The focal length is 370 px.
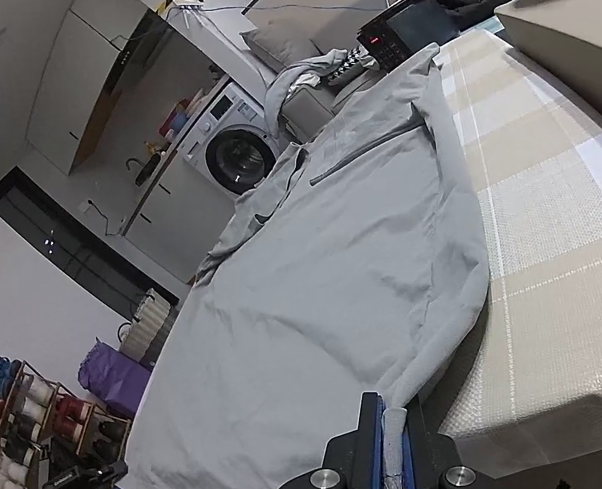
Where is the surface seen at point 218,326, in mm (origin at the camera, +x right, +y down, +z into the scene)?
(-97, 90, 418)

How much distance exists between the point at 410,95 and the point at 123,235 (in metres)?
3.44

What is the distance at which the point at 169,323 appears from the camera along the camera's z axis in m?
1.90

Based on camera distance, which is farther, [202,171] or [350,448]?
[202,171]

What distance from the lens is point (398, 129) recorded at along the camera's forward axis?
1.228ft

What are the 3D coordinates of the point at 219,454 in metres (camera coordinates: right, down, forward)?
(-0.068, 0.151, 0.243)

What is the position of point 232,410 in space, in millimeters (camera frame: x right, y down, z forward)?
(-58, 125, 269)

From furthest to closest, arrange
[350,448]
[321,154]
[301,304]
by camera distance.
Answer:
[321,154], [301,304], [350,448]

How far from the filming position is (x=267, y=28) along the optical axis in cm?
201.1

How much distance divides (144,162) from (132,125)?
0.39 m

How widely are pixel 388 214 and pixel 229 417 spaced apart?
0.20 m

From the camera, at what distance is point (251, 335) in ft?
1.06

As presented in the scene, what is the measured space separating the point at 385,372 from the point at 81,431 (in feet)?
6.58

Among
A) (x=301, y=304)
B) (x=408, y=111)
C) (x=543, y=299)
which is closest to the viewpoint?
(x=543, y=299)

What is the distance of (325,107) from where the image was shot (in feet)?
5.94

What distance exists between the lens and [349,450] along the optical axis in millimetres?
84

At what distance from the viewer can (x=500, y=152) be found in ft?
0.69

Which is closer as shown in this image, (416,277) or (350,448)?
(350,448)

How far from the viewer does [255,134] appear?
7.132ft

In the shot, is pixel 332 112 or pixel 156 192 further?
pixel 156 192

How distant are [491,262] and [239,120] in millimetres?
2238

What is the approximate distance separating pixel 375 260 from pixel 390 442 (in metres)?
0.16

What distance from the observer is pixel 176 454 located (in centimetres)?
30.5
